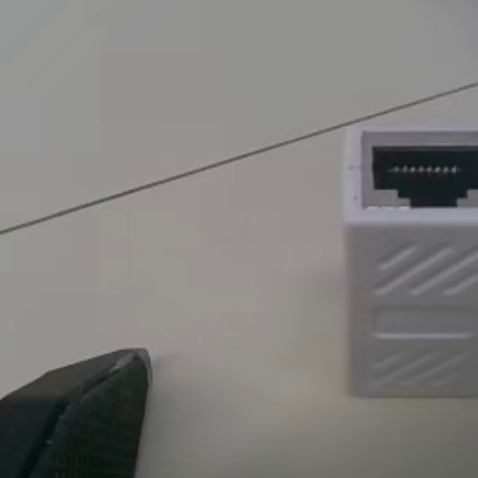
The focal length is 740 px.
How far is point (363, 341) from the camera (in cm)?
9.5
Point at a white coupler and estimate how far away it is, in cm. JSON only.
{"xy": [426, 257], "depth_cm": 8.7}
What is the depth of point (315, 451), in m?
0.103
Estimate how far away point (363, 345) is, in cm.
9.5
